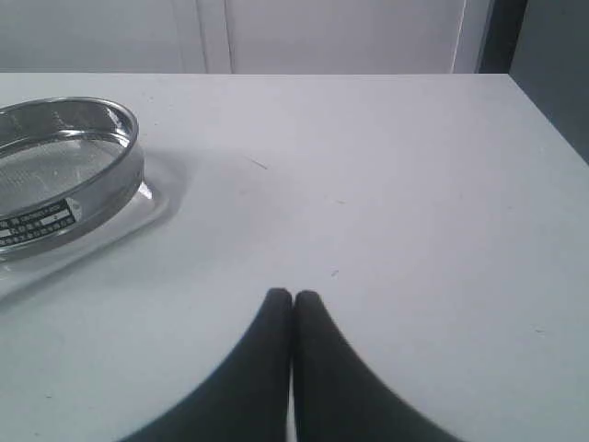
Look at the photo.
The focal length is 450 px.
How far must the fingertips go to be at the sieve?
0.432 m
